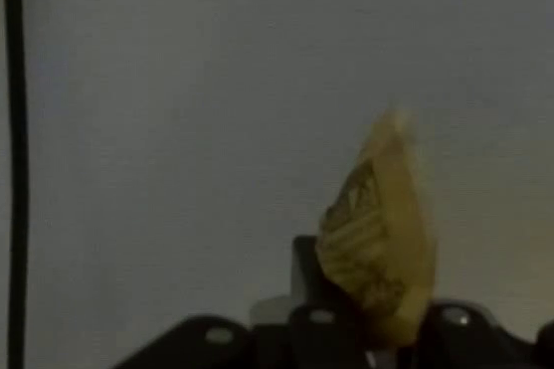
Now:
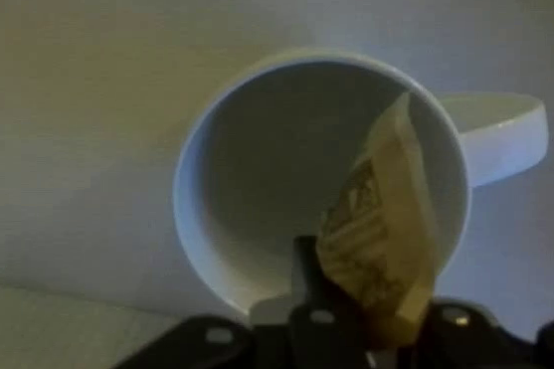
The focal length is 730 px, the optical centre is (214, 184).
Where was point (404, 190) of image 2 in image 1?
moved
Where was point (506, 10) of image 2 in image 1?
out of view
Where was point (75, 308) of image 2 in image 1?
out of view
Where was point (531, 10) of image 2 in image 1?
out of view
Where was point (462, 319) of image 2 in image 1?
on the gripper
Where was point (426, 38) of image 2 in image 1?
out of view
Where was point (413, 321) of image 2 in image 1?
on the gripper
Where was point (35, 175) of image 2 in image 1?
out of view
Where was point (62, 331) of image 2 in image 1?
out of view
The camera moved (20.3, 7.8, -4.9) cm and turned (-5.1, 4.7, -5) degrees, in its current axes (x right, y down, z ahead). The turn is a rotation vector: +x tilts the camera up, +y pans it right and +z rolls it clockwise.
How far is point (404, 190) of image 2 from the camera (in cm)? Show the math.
Match in image 1: it moved, so can't triangulate
Estimated depth ≈ 13.8 cm
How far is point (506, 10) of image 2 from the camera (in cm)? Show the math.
Match in image 1: out of view, so can't triangulate
Estimated depth ≈ 28.1 cm
